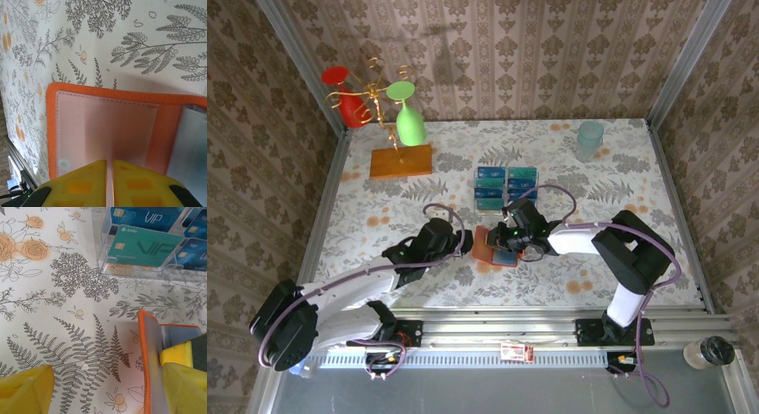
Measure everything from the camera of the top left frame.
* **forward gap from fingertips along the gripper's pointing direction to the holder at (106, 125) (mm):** 16
